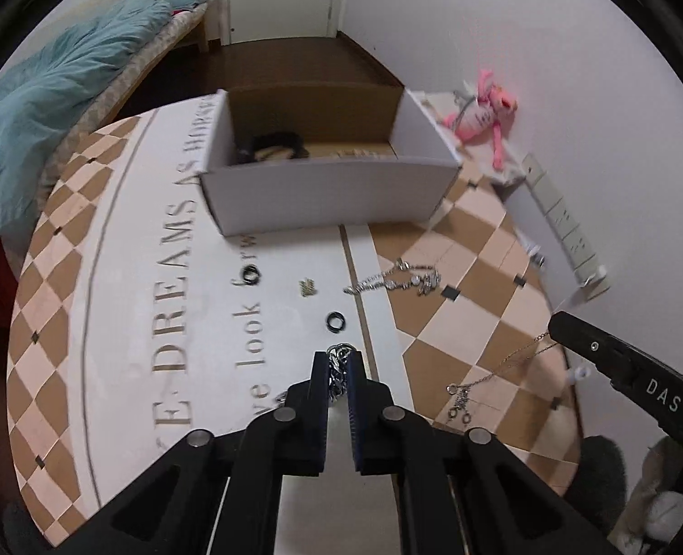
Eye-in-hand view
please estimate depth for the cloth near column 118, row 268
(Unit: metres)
0.181 metres
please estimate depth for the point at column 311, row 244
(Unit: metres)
0.215 metres
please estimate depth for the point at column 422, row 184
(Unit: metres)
0.194 metres
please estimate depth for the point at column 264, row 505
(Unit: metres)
0.039 metres
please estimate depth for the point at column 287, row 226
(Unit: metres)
0.212 metres
